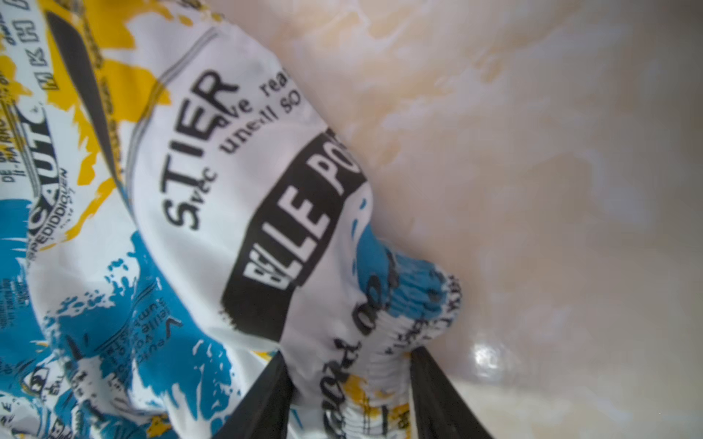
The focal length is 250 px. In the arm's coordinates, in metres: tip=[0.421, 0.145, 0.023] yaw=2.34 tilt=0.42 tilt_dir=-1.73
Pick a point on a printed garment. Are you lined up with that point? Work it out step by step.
Printed garment: at (142, 317)
Going straight down, the gripper lands at: (346, 358)
Offset right in the picture ≈ -0.107 m
Offset up in the picture ≈ -0.002 m
Picture right, in the arm's axes = (cos(yaw), sin(yaw)) = (cos(2.34), sin(2.34)) = (-0.696, 0.718)
Picture up, in the arm's axes = (-sin(yaw), cos(yaw)) = (-0.718, -0.696)
Move = offset right × picture right + offset up × picture up = -0.107 × (-0.696, 0.718) + (-0.002) × (-0.718, -0.696) = (0.076, -0.075) m
Goal = tip + move = (0.421, 0.145) + (0.076, -0.075) = (0.497, 0.070) m
Length of the move = √(0.076² + (-0.075)²) = 0.107 m
Lined up (within 0.02 m)? 0.107 ≥ 0.02, so no
